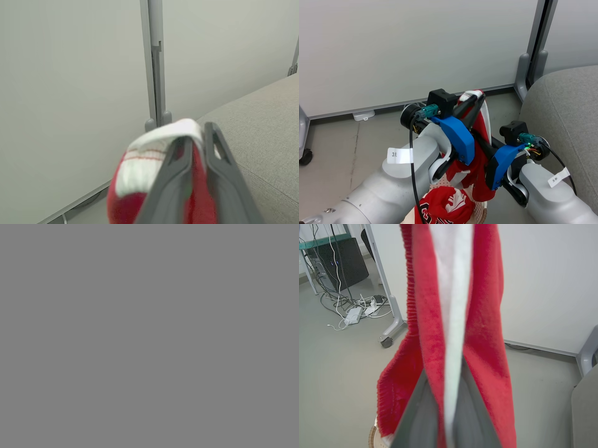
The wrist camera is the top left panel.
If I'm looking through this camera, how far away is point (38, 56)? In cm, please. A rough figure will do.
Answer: Maybe 57 centimetres.
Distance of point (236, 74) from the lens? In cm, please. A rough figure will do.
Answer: Approximately 105 centimetres.
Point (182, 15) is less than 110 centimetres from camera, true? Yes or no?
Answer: Yes
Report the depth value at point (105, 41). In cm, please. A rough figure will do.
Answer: 64 centimetres.
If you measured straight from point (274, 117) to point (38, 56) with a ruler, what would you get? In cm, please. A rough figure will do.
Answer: Roughly 57 centimetres in a straight line.
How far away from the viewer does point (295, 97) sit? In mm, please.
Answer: Looks like 619 millimetres.
